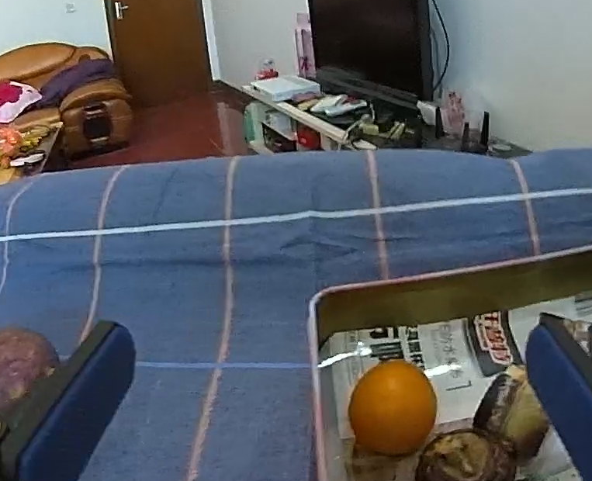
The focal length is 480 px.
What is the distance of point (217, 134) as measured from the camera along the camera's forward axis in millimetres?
3165

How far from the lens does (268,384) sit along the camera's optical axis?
22.7cm

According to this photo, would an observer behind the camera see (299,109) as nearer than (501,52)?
No

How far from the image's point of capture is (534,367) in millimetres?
102

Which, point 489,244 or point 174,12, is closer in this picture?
point 489,244

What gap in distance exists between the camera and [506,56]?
1.242m

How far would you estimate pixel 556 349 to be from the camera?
0.091m

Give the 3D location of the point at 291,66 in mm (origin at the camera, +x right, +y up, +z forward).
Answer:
(-36, 1028, 2685)

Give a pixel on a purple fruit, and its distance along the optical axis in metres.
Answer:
(11,366), 0.194 metres

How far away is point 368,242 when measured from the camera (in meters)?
0.269

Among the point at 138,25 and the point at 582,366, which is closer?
the point at 582,366

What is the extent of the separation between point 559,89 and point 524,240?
43.93 inches

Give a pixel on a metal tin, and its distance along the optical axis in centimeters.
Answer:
[496,275], 21.4 centimeters

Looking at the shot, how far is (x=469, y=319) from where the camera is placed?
230mm

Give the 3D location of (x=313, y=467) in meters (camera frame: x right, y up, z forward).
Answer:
(0.006, -0.095, 0.183)

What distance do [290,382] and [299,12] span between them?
2.316 metres

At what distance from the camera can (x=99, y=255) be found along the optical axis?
29.2 cm

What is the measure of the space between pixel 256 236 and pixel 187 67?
4288mm

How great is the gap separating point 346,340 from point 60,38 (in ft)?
13.998
